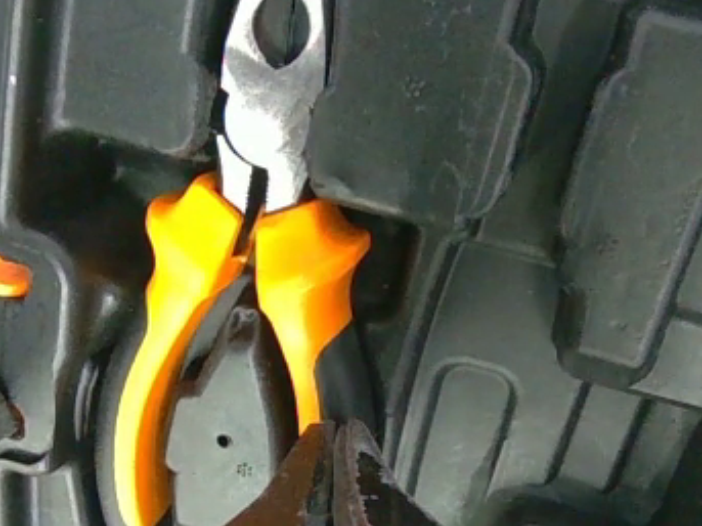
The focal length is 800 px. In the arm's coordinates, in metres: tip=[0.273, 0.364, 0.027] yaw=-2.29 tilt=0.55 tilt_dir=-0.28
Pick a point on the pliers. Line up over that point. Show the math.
Pliers: pixel (242, 215)
Where the gripper would land: (336, 437)
Offset right in the picture ≈ -0.017 m
Offset up in the picture ≈ 0.041 m
Picture right, in the arm's axes = (cos(yaw), sin(yaw)) = (cos(-2.29), sin(-2.29)) = (-0.659, -0.752)
Picture up, in the arm's axes = (-sin(yaw), cos(yaw)) = (0.752, -0.659)
Move = offset right × picture right + offset up × picture up = -0.017 × (-0.659, -0.752) + 0.041 × (0.752, -0.659) = (0.042, -0.014) m
New position = tip + move = (0.273, 0.364) + (0.042, -0.014) = (0.315, 0.350) m
Distance to move = √(0.042² + (-0.014)²) = 0.044 m
Lined up to begin with (within 0.02 m)? 0.044 ≥ 0.02, so no
